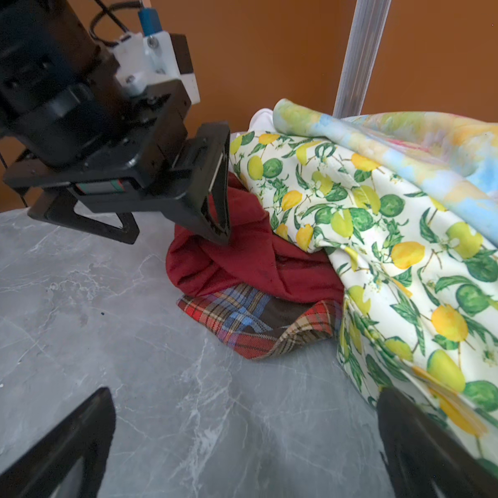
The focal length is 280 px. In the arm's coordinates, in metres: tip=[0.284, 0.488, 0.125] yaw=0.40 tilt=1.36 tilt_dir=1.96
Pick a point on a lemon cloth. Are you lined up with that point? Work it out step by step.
Lemon cloth: at (395, 241)
Where the gripper would land if it went straight down: (236, 489)
Gap right in the image ≈ 0.117 m
Gap up in the image ≈ 0.121 m
Image right, in the arm's axes = (cos(yaw), sin(yaw)) = (cos(0.40), sin(0.40)) = (0.921, 0.389)
Image up, in the arm's axes = (-sin(yaw), cos(yaw)) = (-0.389, 0.921)
Move = gap right * image right + gap up * image up = 0.117 * (0.921, 0.389) + 0.121 * (-0.389, 0.921) = (0.061, 0.157) m
Target = tip + move = (0.284, 0.488) + (0.061, 0.157) = (0.345, 0.645) m
Distance to move = sqrt(0.061^2 + 0.157^2) = 0.168 m
Lined up (within 0.02 m)? 0.168 >= 0.02, so no
